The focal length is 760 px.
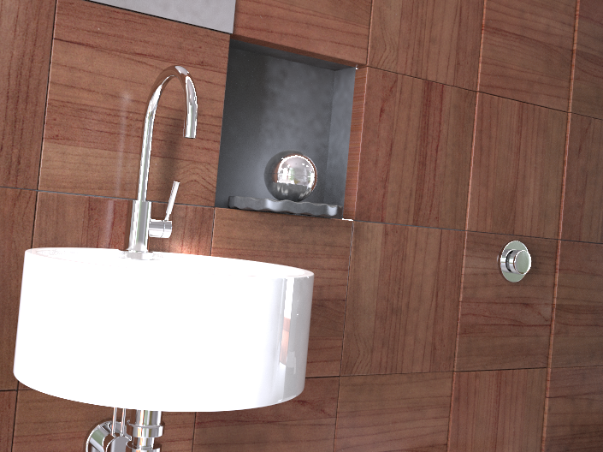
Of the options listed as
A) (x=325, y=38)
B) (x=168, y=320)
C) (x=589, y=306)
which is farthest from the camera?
(x=589, y=306)

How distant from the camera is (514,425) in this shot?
184 cm

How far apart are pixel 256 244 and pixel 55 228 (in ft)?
1.23

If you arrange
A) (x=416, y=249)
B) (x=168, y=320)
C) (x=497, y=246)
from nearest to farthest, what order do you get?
(x=168, y=320) → (x=416, y=249) → (x=497, y=246)

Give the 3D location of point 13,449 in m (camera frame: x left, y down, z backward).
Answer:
(0.46, 0.35, -1.21)

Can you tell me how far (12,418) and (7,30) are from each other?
608mm

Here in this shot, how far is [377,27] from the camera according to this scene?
156cm

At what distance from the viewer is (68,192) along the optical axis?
4.04 feet

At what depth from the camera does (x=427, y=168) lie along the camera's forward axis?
1.65 m

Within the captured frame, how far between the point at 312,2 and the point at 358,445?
0.90 m

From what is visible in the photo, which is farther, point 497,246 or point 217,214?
point 497,246

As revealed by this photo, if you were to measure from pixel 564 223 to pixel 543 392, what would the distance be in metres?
0.42

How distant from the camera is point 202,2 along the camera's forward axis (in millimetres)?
1336

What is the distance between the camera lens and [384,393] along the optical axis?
162 cm

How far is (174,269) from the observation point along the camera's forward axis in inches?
49.3

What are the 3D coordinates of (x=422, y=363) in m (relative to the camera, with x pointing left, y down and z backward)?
(-0.27, 0.30, -1.67)

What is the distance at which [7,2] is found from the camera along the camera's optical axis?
45.8 inches

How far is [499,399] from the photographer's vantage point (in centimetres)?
181

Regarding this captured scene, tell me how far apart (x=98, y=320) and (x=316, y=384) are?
0.69 m

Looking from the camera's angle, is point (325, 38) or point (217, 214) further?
point (325, 38)

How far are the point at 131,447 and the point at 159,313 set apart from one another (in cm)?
33

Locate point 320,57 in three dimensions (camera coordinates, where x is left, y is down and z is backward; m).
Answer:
(-0.04, -0.34, -1.52)

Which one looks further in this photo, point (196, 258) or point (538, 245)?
point (538, 245)
